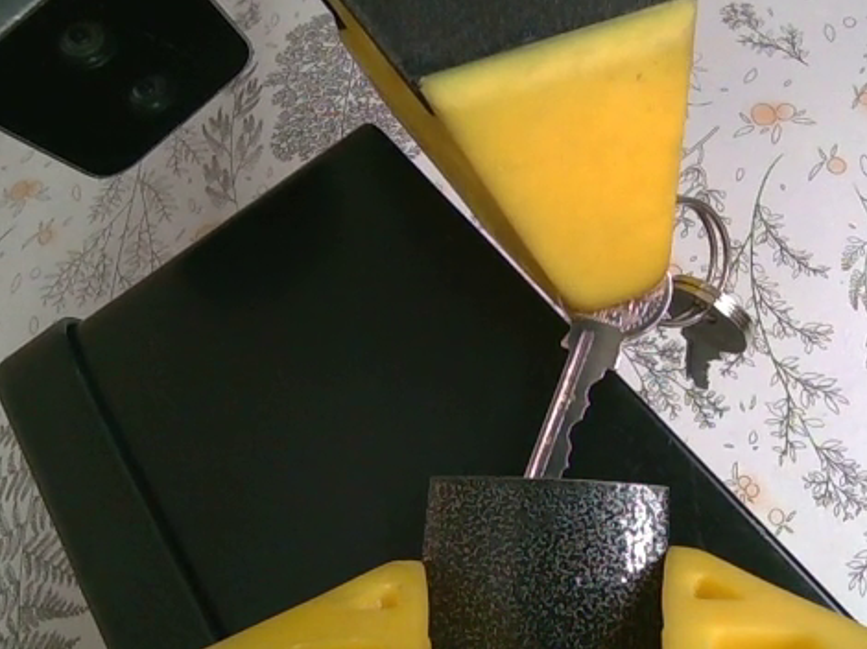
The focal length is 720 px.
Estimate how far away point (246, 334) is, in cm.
12.8
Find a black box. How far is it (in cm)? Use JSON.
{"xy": [285, 443], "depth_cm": 11.8}
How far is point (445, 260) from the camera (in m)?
0.13
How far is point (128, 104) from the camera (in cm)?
13.5
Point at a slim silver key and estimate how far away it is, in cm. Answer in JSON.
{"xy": [570, 415], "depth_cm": 10.4}
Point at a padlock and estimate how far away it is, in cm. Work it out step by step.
Pixel: (546, 535)
Edge pixels: (429, 593), (661, 606)
Apparent size = √((661 − 429)² + (606 − 593)²) = 232 px
Real size ≈ 2.6 cm
Depth = focal length × real size / apparent size = 720 × 2.6 / 232 = 8.1 cm
